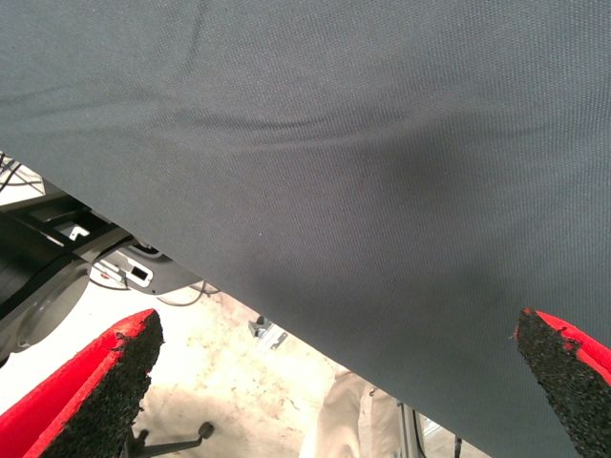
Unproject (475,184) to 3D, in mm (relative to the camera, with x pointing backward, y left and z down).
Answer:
(-139, -63, -19)

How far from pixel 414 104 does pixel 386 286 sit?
0.078 m

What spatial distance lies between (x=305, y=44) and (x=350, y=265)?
0.292ft

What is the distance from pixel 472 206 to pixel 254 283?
0.100 m

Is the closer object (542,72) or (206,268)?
(542,72)

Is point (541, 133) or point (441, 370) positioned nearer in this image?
point (541, 133)

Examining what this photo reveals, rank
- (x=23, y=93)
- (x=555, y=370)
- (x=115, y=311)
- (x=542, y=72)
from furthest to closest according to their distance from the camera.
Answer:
(x=115, y=311)
(x=23, y=93)
(x=542, y=72)
(x=555, y=370)

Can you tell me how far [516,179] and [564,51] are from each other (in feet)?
0.142

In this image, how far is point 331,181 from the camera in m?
0.146

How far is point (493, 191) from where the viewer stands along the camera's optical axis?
139 millimetres

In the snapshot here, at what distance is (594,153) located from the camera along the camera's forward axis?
0.421ft

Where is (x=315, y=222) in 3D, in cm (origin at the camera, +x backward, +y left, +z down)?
(-15.5, -0.3, -0.5)

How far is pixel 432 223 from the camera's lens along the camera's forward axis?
0.148 metres

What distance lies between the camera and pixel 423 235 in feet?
0.496

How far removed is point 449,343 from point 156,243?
14.6 centimetres

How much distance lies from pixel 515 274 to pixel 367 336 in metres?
0.072

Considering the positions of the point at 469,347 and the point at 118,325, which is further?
the point at 469,347

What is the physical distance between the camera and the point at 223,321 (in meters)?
1.400

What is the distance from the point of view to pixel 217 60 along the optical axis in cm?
13.0

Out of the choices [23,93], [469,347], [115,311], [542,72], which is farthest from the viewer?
[115,311]

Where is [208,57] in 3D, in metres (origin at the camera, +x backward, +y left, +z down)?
(-0.130, 0.036, -0.064)

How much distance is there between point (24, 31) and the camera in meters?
0.134

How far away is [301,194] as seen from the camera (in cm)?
15.0
